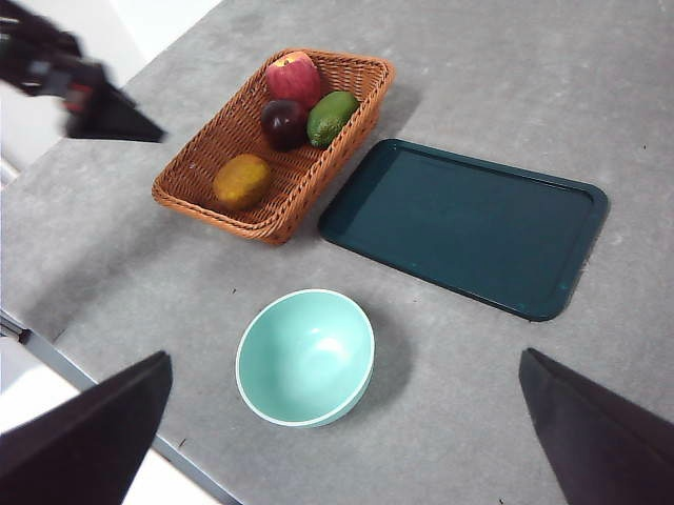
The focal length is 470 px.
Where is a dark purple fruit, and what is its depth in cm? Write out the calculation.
Location: (284, 116)
Edge pixels: (284, 100), (284, 150)
Size in pixels = 150 − 100 = 50 px
Real size ≈ 6.0 cm
Depth = focal length × real size ÷ size in pixels = 470 × 6.0 ÷ 50 = 56.4 cm
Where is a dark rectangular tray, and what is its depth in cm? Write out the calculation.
Location: (501, 236)
Edge pixels: (353, 173), (582, 261)
Size in pixels = √((582 − 353)² + (261 − 173)²) = 245 px
Real size ≈ 26.7 cm
Depth = focal length × real size ÷ size in pixels = 470 × 26.7 ÷ 245 = 51.2 cm
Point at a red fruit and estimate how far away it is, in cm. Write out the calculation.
Location: (293, 79)
Edge pixels: (272, 94), (317, 71)
Size in pixels = √((317 − 272)² + (94 − 71)²) = 51 px
Real size ≈ 6.5 cm
Depth = focal length × real size ÷ size in pixels = 470 × 6.5 ÷ 51 = 59.9 cm
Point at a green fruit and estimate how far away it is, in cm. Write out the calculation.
Location: (333, 110)
Edge pixels: (310, 140), (348, 91)
Size in pixels = √((348 − 310)² + (140 − 91)²) = 62 px
Real size ≈ 7.7 cm
Depth = focal length × real size ÷ size in pixels = 470 × 7.7 ÷ 62 = 58.4 cm
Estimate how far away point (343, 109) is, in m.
0.562
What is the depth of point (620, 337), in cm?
39.4
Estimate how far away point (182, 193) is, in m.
0.581
